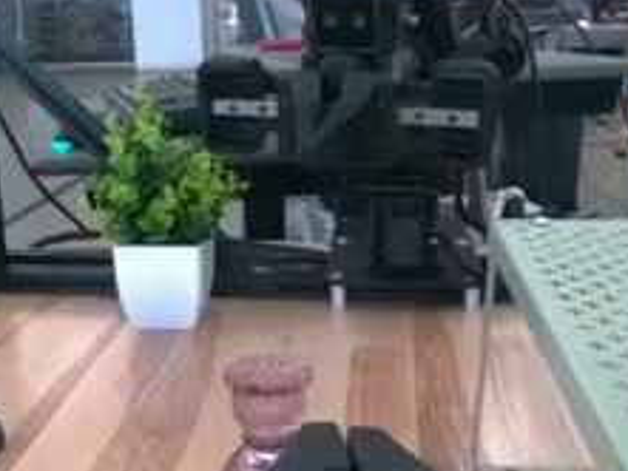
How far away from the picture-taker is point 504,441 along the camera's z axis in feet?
1.703

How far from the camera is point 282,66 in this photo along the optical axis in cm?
61.2

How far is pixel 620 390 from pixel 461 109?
36.2 centimetres

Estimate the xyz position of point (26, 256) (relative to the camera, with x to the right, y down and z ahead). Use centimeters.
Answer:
(-25.4, 1.9, 80.5)

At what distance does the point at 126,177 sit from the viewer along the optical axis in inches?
25.97

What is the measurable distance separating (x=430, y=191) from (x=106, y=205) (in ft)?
0.836

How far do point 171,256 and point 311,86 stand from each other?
0.170 meters

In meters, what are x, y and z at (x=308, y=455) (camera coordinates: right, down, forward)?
(-0.001, 0.023, 0.094)

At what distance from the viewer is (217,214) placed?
67.3 cm

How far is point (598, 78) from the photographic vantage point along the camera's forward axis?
1178 mm

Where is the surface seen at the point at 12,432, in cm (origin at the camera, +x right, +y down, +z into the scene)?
(-17.7, 11.5, 52.5)

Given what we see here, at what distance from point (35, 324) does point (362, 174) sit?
28.4 centimetres

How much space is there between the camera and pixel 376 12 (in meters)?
0.594

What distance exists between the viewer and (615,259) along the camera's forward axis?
1.276ft

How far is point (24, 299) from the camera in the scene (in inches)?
29.80

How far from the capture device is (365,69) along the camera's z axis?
59.6cm
